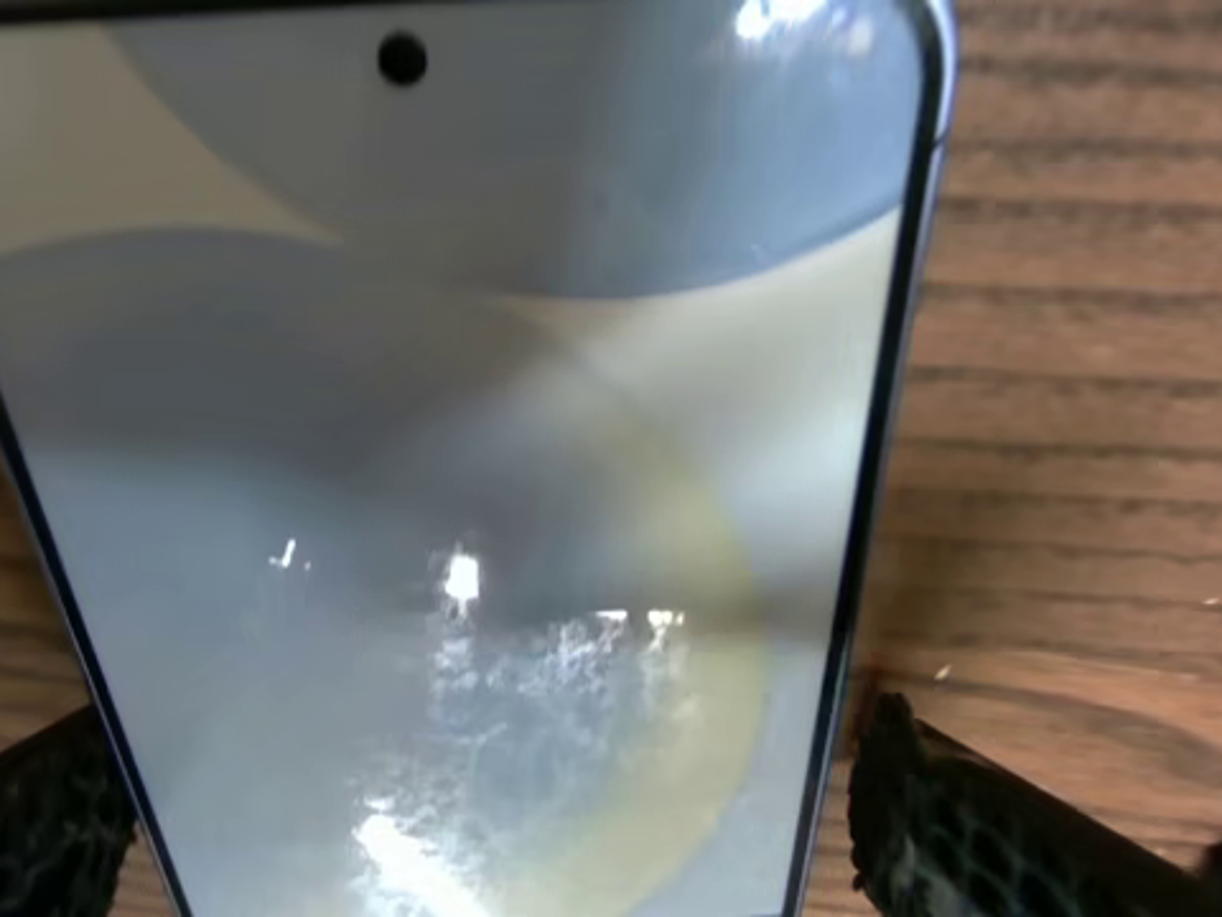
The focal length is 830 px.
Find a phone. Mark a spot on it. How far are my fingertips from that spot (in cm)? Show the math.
Where the fingertips would meet: at (500, 753), depth ≈ 9.5 cm
Phone: at (431, 276), depth ≈ 6.7 cm
Forward = object depth − fingertip depth = 6.7 − 9.5 = -2.8 cm
Right of the fingertips ≈ -0.5 cm
Down from the fingertips ≈ -4.9 cm
Distance = √(forward² + right² + down²) = √((-2.8)² + (-0.5)² + (-4.9)²) = 5.7 cm
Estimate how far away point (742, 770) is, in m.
0.092
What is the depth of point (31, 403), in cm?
7.3
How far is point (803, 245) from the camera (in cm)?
6.6
